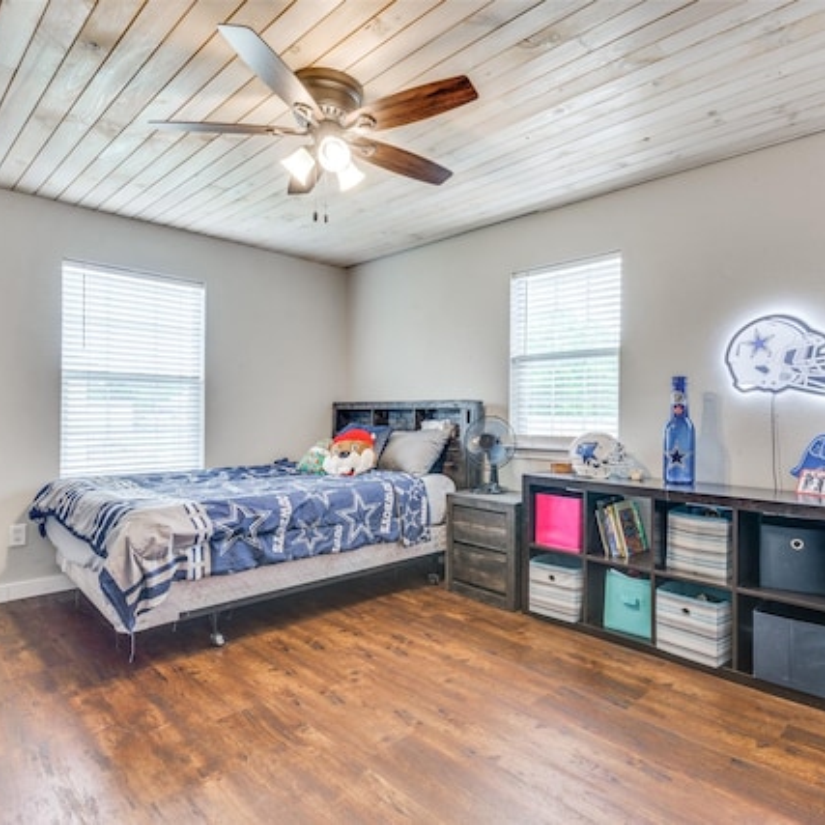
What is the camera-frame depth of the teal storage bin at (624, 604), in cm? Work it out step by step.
Opposite edges: (627, 573), (627, 636)
Physical size parallel to the image plane ≈ 29.9 cm
Apparent size = 636 - 573 = 63 px
Focal length ≈ 600 px
Depth = focal length * physical size / apparent size = 600 * 29.9 / 63 = 284.8 cm
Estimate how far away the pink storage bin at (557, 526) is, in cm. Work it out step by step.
Opposite edges: (558, 493), (558, 551)
Physical size parallel to the image plane ≈ 30.4 cm
Apparent size = 551 - 493 = 58 px
Depth = focal length * physical size / apparent size = 600 * 30.4 / 58 = 314.5 cm
